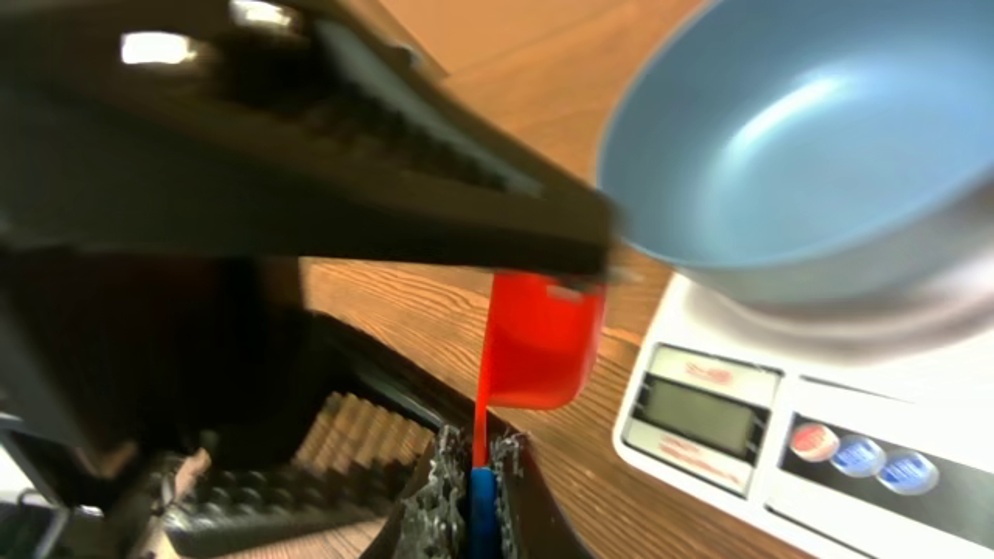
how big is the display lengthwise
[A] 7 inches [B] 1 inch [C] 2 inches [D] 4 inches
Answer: [C] 2 inches
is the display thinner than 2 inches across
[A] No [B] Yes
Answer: [B] Yes
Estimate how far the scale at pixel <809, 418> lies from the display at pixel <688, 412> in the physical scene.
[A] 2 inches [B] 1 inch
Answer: [A] 2 inches
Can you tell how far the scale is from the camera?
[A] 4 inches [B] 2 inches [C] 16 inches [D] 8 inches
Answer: [D] 8 inches
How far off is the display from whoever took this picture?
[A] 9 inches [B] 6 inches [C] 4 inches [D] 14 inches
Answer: [A] 9 inches
